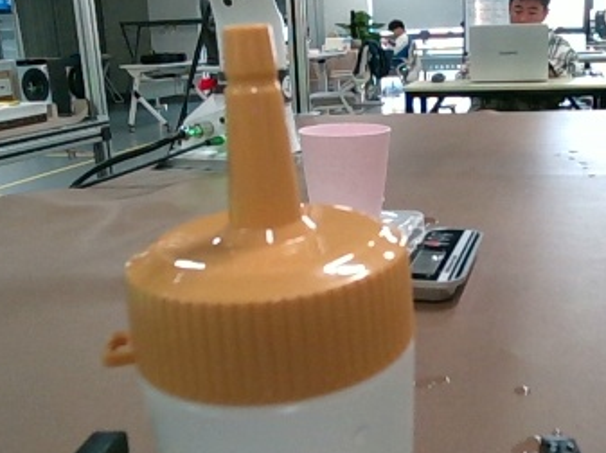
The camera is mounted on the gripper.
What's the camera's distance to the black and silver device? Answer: 54.7 centimetres.
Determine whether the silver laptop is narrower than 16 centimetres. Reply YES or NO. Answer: NO.
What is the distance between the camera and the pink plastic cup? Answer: 54.9 centimetres.
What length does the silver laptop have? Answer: 30.4 centimetres.
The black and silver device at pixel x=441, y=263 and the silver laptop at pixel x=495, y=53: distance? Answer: 228.4 centimetres.
